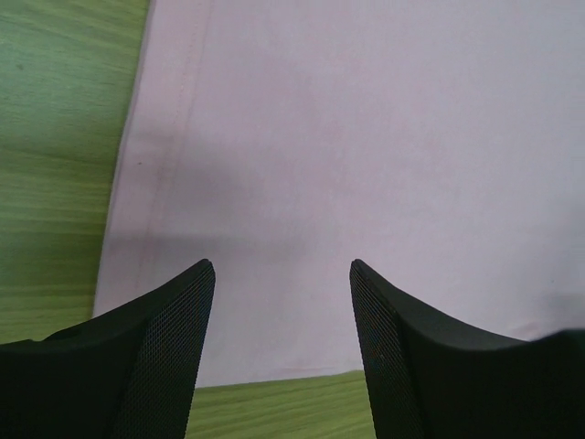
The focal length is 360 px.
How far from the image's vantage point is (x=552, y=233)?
0.351 meters

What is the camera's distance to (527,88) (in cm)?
28.2

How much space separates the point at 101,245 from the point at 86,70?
0.075m

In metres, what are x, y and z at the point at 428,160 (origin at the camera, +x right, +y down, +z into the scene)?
(0.093, -0.045, 0.248)

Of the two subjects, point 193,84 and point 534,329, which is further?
point 534,329

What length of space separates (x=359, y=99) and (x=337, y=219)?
0.237 ft

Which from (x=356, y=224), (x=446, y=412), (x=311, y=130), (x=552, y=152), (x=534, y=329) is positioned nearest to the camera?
(x=446, y=412)

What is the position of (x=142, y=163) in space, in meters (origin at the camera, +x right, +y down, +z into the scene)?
(-0.070, -0.028, 0.163)

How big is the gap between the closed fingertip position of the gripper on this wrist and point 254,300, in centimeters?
6.7

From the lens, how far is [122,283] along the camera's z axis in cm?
17.1

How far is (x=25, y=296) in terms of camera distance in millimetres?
152

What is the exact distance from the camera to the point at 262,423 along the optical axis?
231mm

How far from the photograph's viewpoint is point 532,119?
0.294 meters

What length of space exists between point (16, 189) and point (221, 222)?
0.087 meters

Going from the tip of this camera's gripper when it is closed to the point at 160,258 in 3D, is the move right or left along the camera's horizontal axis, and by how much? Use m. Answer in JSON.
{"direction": "left", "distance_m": 0.061}

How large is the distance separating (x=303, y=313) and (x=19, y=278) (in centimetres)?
14.8

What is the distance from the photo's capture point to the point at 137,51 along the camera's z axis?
0.152 m

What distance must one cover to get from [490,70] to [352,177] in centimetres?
14.0

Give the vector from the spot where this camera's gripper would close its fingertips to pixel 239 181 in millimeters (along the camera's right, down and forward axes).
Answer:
(-23, -39, 37)

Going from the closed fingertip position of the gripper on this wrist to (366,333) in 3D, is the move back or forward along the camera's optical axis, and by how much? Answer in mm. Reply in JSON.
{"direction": "back", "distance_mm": 30}

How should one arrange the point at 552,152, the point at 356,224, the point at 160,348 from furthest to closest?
the point at 552,152 > the point at 356,224 > the point at 160,348

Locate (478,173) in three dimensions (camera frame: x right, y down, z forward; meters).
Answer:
(0.143, -0.040, 0.277)

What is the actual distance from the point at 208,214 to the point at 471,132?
20.2 cm

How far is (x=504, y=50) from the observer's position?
0.259 m

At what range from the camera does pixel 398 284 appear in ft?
0.858

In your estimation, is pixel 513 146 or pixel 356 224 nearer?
pixel 356 224

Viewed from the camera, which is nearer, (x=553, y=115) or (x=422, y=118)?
(x=422, y=118)
